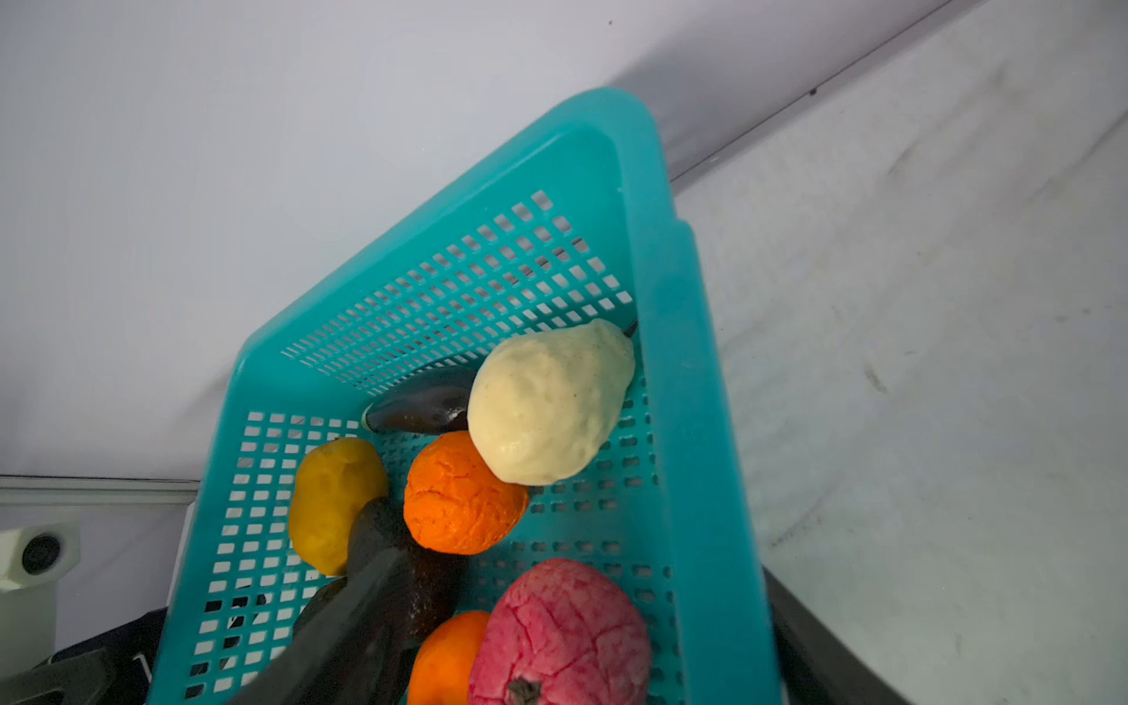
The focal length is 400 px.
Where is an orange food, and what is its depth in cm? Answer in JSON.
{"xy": [464, 507], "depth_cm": 18.8}
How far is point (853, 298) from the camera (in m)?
0.161
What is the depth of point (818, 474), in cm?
15.4
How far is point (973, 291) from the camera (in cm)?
14.0
